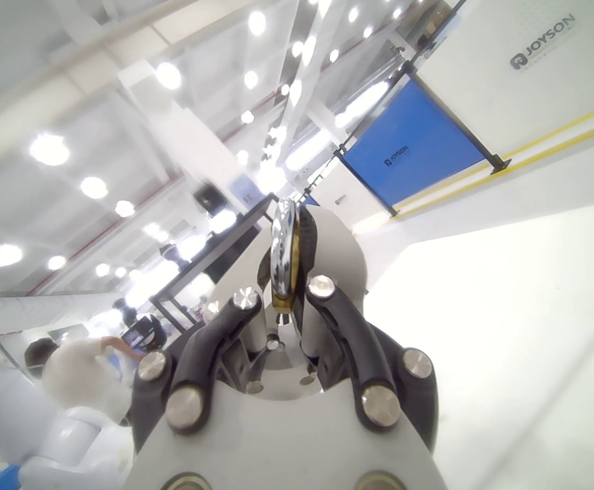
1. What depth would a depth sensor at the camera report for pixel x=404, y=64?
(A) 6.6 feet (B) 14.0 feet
A
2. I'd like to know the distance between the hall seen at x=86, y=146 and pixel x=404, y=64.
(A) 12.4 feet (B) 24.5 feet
A
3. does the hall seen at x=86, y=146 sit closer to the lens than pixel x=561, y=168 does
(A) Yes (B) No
B
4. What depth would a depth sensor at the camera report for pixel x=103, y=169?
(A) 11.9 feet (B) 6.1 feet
A
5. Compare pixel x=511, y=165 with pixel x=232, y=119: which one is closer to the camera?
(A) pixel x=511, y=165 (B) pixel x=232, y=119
A
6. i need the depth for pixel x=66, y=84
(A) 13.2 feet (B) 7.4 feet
B
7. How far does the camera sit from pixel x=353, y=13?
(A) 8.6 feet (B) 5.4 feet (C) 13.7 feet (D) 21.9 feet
C
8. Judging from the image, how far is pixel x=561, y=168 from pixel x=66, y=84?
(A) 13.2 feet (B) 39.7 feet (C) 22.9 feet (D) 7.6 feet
A
